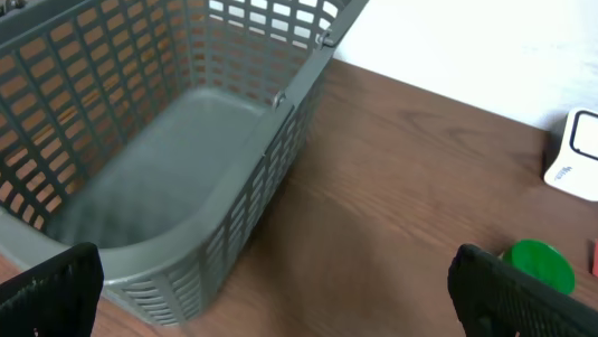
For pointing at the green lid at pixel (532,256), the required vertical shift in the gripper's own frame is down.
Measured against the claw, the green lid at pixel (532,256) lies right.
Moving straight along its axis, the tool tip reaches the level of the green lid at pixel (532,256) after 23.3cm.
